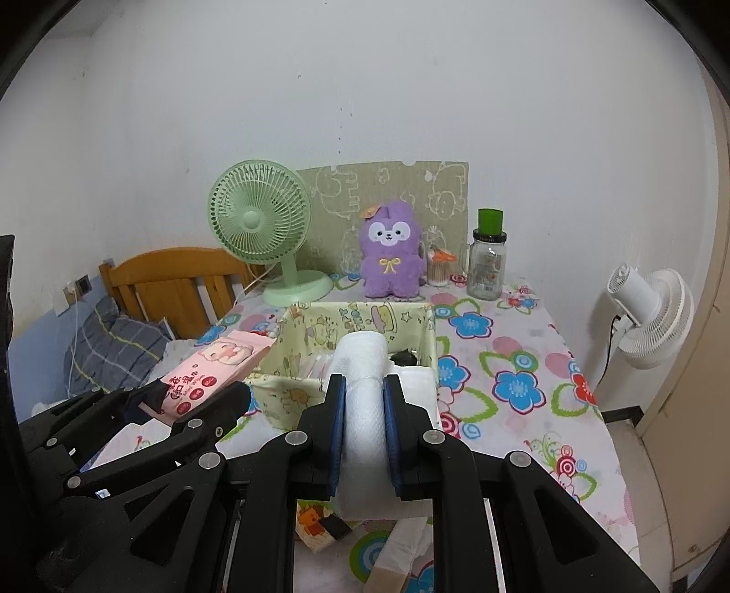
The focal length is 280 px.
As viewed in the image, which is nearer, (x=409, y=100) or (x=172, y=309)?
(x=409, y=100)

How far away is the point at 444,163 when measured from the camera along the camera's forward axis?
574mm

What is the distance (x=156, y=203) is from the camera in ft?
2.41

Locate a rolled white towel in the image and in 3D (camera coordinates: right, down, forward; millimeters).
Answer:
(363, 388), at (0, 30, 110)

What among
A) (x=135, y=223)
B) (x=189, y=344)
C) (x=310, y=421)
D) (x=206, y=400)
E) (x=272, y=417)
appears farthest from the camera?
(x=135, y=223)

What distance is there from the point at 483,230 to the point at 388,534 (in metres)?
0.53

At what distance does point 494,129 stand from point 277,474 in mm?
724

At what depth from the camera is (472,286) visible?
562 mm

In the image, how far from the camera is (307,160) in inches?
24.52

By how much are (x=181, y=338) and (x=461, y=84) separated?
127.9 cm

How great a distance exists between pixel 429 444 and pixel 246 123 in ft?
2.67

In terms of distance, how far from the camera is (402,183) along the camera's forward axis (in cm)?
61.7

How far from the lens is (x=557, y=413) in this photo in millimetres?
289

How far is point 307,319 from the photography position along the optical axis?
407 mm

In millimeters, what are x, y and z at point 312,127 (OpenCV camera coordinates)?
(-123, -454, 577)

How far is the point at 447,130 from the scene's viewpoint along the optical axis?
53.0 cm

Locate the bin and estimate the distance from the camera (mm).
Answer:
(292, 365), 373 mm

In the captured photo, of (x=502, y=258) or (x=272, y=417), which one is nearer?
(x=272, y=417)

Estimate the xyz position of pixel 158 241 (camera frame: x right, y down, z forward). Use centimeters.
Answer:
(-74.8, -26.1, 80.7)
